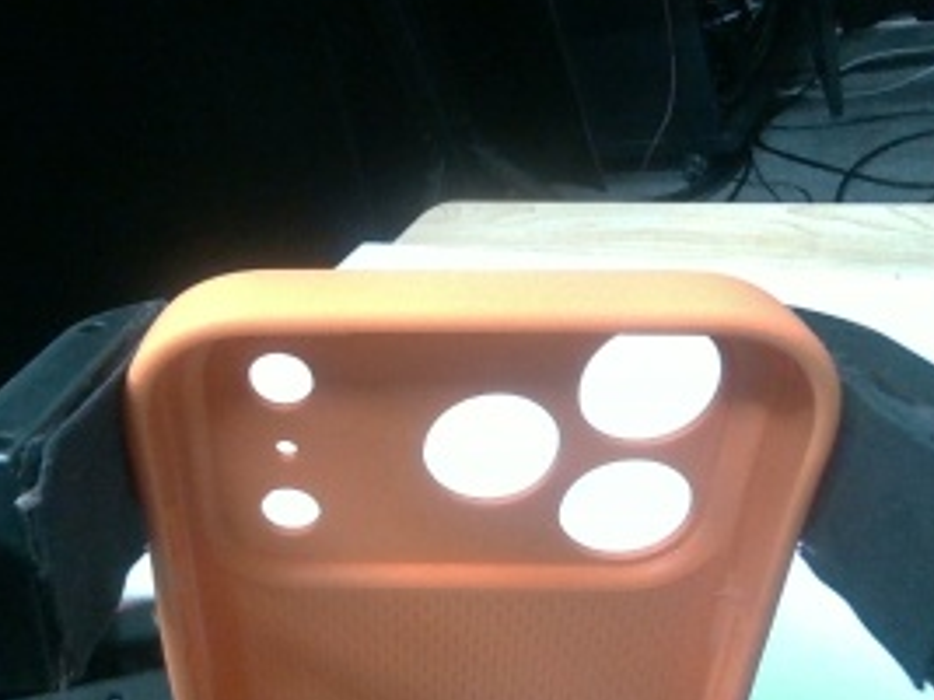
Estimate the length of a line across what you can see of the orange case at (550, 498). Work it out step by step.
True size ≈ 7.2 cm
Edges: (145, 498), (809, 498)
Apparent size = 809 - 145 = 664 px
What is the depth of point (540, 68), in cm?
145.7
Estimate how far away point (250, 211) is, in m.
1.363
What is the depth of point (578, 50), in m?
1.529
